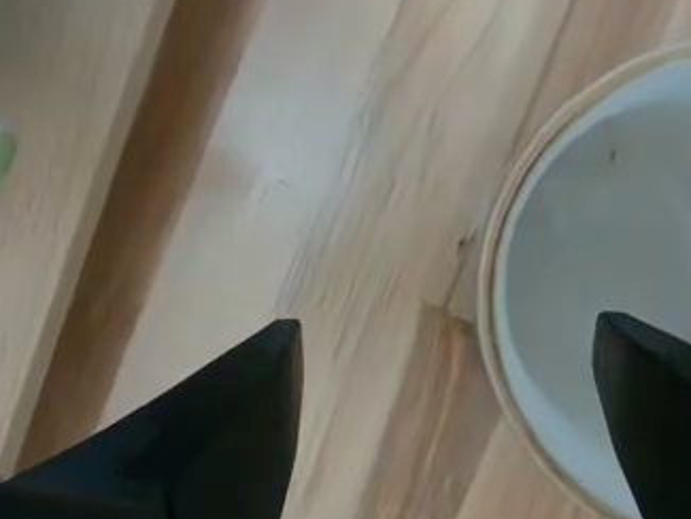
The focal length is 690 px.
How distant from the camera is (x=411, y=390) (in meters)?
0.244

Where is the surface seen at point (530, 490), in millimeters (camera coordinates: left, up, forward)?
(-65, -81, 242)

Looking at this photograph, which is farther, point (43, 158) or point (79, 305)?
point (79, 305)

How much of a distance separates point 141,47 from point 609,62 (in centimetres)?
15.4

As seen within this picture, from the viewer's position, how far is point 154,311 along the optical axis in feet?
0.827

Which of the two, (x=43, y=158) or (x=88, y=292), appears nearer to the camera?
(x=43, y=158)

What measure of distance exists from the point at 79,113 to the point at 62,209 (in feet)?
0.094

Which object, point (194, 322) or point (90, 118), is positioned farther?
point (194, 322)

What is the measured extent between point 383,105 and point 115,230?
106 millimetres

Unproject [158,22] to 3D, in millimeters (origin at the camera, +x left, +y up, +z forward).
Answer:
(56, 71, 206)

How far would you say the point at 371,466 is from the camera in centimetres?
24.7

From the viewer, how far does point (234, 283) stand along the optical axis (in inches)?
9.78

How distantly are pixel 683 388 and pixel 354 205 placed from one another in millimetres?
171

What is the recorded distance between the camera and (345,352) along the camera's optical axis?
246mm

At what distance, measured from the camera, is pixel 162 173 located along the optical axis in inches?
9.79

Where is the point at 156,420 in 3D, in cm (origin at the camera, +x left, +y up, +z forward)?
(1.9, -1.6, 7.3)

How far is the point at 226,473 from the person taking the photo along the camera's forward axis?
73 millimetres

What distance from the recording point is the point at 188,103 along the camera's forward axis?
0.246m

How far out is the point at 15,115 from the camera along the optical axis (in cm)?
20.7

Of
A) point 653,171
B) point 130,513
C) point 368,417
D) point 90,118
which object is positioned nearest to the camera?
point 130,513

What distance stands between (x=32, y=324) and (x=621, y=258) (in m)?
0.190

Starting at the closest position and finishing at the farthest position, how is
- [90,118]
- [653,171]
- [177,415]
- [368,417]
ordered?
[177,415] < [90,118] < [653,171] < [368,417]

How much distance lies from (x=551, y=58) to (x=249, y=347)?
7.09 inches
